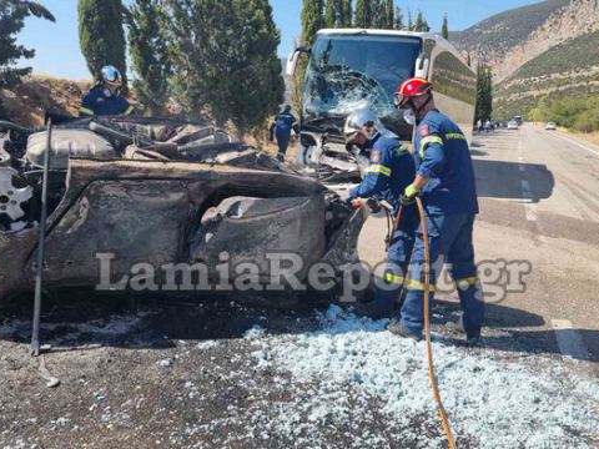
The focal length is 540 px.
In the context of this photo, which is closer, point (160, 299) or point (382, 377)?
point (382, 377)

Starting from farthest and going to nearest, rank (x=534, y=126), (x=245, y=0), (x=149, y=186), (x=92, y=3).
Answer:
(x=534, y=126)
(x=92, y=3)
(x=245, y=0)
(x=149, y=186)

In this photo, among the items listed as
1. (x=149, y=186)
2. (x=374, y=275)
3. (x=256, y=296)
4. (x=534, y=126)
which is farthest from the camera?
(x=534, y=126)

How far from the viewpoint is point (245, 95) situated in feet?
44.5

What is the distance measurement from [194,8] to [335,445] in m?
12.3

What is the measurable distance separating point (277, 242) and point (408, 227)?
3.13 feet

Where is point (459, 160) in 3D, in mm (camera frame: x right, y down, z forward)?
(1070, -429, 3596)

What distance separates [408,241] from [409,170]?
510 millimetres

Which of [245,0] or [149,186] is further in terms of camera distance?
[245,0]

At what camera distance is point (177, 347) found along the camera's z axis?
11.0 feet

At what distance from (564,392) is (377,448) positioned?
1.31 m

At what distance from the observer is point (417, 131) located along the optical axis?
365cm

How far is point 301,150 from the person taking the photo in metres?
9.55

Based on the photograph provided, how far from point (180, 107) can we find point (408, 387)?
12.3 m

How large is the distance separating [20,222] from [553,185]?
11.4 m

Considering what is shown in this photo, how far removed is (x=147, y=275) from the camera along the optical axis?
3481 millimetres

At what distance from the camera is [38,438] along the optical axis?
2441mm

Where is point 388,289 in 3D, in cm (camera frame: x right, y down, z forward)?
(65, 47, 391)

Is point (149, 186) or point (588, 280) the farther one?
point (588, 280)

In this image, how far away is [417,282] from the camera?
11.8 feet

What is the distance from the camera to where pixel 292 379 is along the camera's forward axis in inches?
120

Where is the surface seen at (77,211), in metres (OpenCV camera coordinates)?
(-1.30, -0.08, 3.22)

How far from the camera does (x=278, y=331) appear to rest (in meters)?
3.64
